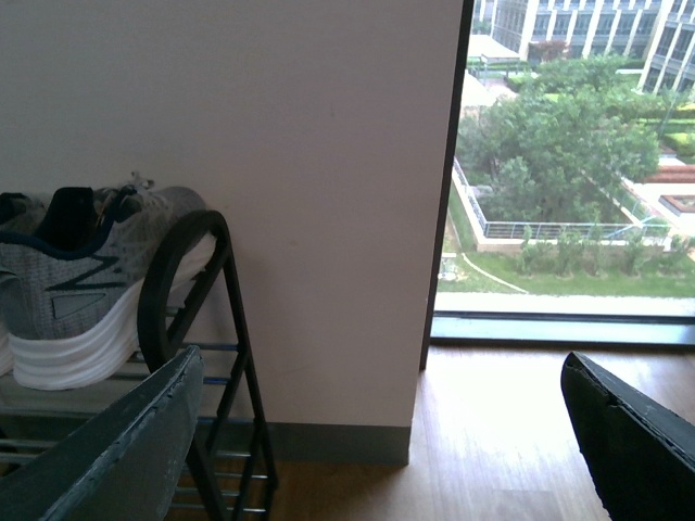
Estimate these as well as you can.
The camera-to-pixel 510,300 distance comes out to 102.5 cm.
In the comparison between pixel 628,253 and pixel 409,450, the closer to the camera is pixel 409,450.
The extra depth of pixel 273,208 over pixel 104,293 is 20.4 cm.
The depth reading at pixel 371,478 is 80.5 cm.
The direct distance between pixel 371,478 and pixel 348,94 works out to 67.9 cm.
